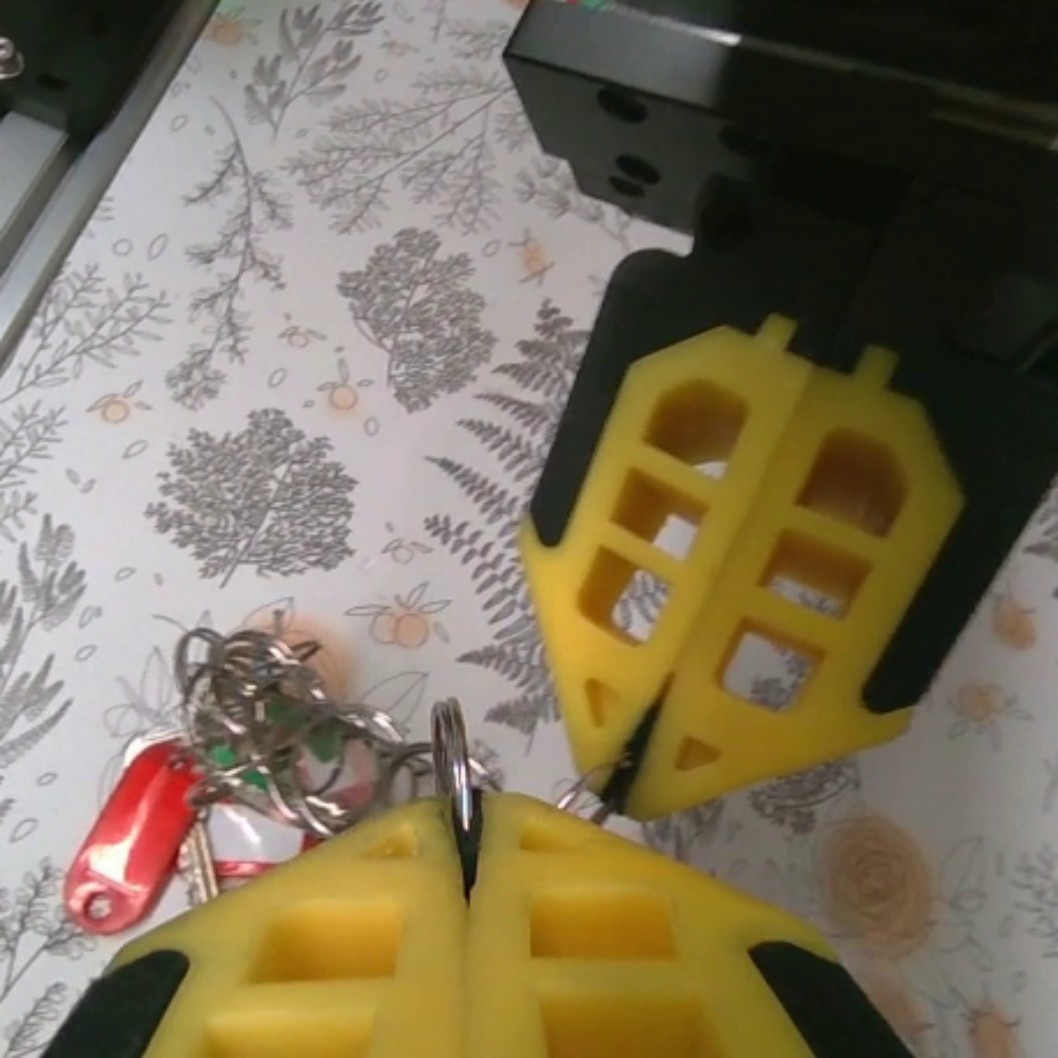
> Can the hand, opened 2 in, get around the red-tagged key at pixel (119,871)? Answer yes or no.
yes
